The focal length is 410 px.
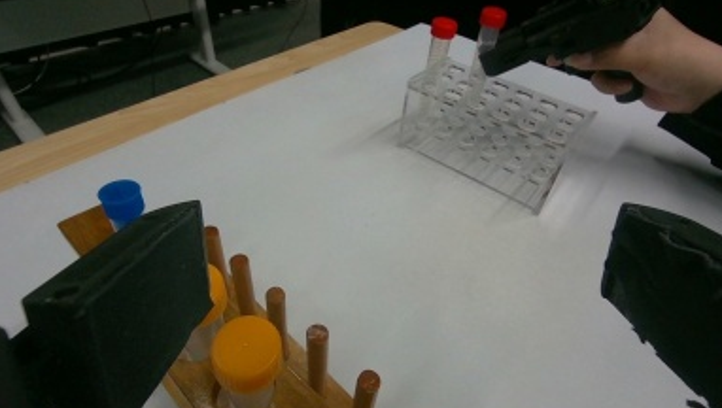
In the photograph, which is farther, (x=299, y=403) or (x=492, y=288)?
(x=492, y=288)

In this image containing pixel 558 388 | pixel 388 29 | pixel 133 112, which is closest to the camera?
pixel 558 388

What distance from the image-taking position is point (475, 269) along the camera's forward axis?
1.022ft

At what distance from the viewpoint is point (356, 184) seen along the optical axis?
377 millimetres

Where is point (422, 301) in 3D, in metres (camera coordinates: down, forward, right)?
(0.068, 0.288, 0.043)

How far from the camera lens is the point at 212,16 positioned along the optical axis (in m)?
2.264

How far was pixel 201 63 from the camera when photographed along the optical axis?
185.5cm

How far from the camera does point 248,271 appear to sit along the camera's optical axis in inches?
8.53

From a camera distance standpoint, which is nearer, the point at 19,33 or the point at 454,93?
the point at 454,93

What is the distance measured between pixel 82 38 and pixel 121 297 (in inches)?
91.79

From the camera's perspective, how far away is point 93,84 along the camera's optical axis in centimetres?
172.1

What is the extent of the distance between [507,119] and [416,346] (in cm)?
20.4

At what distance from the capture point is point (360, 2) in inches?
54.45

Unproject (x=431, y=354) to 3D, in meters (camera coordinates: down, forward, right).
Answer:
(0.095, 0.259, 0.045)

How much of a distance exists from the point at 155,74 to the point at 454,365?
1.945 metres

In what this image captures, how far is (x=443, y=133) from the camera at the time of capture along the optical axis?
386mm

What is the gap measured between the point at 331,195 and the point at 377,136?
0.105 m

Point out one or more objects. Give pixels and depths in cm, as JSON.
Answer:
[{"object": "blue-capped tube", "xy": [123, 201], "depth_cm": 17.3}]
